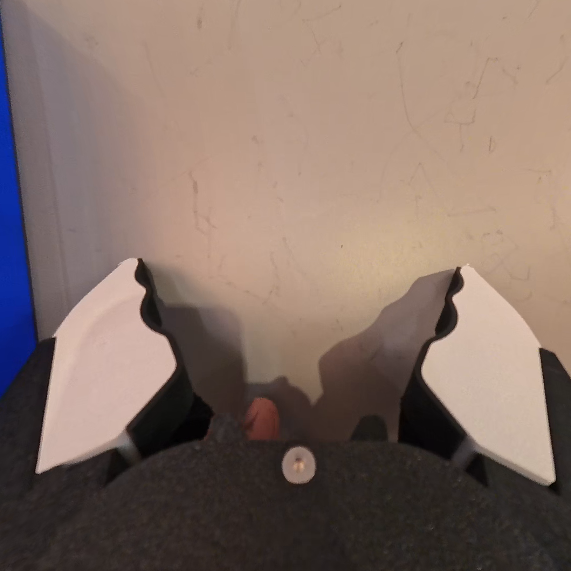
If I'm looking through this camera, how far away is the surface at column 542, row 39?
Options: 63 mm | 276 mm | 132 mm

132 mm

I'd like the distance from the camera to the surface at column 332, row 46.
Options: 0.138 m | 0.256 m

0.138 m

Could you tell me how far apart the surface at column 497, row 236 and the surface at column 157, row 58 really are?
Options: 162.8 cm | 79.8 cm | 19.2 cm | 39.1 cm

19.2 cm

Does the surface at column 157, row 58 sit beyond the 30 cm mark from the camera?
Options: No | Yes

No

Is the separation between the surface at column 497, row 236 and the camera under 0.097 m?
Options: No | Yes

No

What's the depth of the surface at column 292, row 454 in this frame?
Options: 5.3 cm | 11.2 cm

5.3 cm

